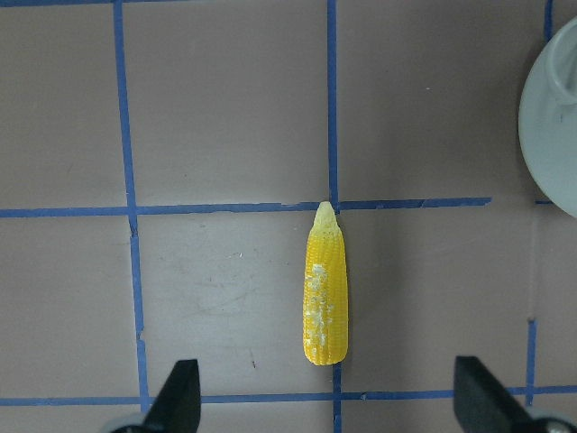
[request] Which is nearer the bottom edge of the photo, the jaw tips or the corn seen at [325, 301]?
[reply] the jaw tips
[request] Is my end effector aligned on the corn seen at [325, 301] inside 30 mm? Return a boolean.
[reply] false
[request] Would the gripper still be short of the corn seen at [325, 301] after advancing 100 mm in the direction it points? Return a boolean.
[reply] true
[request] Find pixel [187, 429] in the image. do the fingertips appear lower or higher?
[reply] higher
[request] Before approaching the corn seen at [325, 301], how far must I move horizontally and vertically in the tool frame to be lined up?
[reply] right: 27 mm and down: 71 mm
